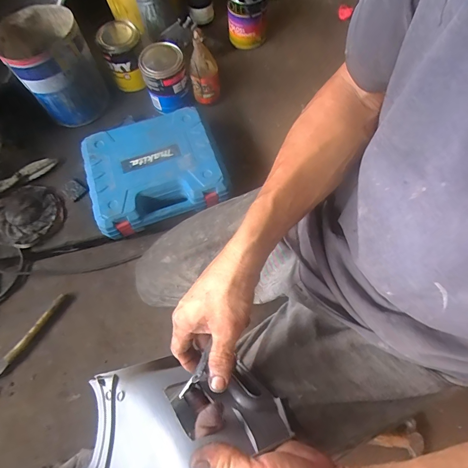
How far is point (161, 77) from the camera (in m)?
0.744
